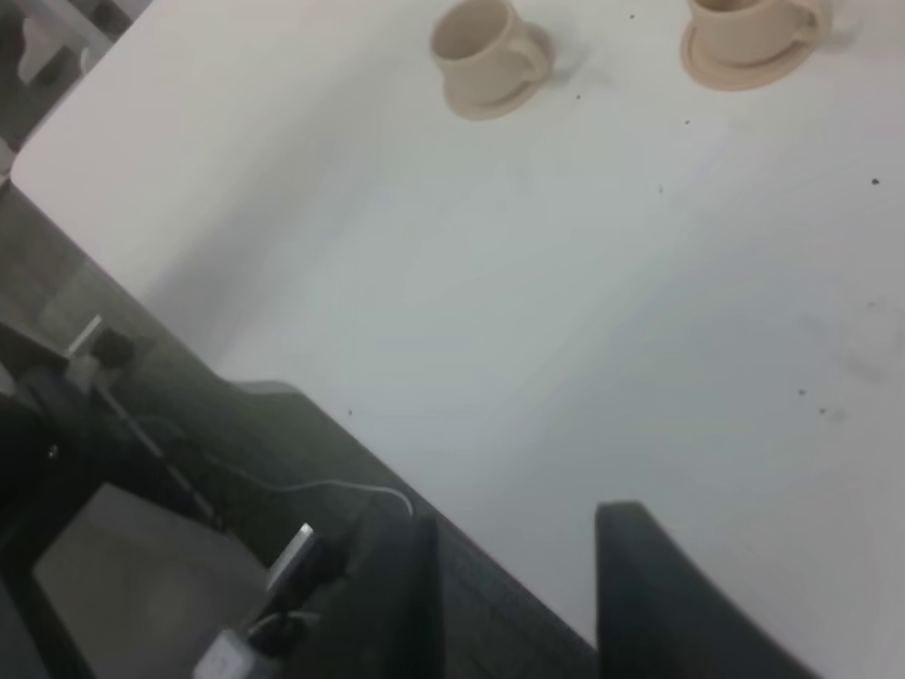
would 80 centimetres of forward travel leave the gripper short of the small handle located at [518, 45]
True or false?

False.

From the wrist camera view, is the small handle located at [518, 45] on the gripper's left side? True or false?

False.

